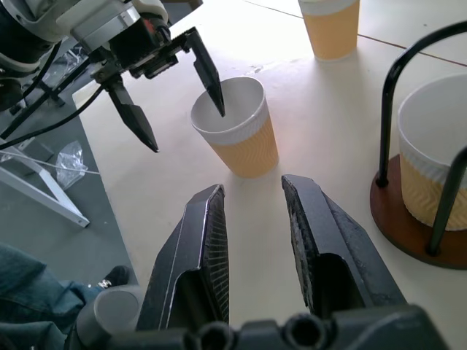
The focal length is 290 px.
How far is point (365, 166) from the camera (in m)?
0.273
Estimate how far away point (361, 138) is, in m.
0.295
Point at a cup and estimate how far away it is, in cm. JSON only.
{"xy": [241, 136], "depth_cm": 25.3}
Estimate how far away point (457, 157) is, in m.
0.137
